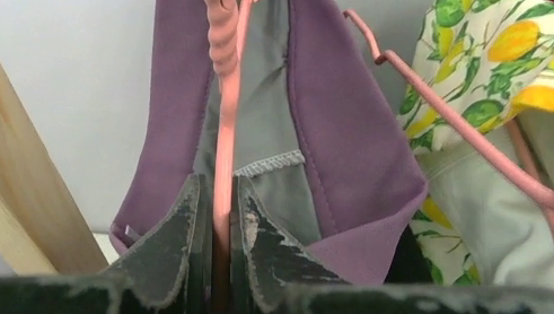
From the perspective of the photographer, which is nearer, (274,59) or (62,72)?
(274,59)

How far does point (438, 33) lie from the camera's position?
0.255m

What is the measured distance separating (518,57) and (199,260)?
17.3 cm

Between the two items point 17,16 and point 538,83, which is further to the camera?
point 17,16

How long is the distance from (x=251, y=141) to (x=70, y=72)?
27.7cm

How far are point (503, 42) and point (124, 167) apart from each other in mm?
403

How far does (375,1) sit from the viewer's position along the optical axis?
341mm

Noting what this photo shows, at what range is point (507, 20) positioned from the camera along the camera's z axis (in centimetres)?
21.8

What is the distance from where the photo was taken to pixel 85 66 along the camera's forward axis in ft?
1.316

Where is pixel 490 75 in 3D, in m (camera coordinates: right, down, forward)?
(0.092, -0.036, 0.219)

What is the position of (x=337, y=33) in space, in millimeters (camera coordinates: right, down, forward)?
(26, -53, 210)

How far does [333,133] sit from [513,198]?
0.091 meters

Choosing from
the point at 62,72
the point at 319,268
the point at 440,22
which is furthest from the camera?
the point at 62,72

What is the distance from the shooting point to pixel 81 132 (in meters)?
0.473

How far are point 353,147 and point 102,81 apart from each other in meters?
0.290

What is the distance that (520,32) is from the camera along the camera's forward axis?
209 millimetres

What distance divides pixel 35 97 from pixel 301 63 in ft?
1.077

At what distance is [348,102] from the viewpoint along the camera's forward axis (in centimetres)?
20.5

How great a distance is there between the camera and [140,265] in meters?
0.080

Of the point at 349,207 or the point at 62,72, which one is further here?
the point at 62,72

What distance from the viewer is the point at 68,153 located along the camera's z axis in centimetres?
50.2

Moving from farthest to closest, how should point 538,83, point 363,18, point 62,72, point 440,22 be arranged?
point 62,72 → point 363,18 → point 440,22 → point 538,83

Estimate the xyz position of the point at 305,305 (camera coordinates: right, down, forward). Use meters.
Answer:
(0.002, 0.010, 0.033)
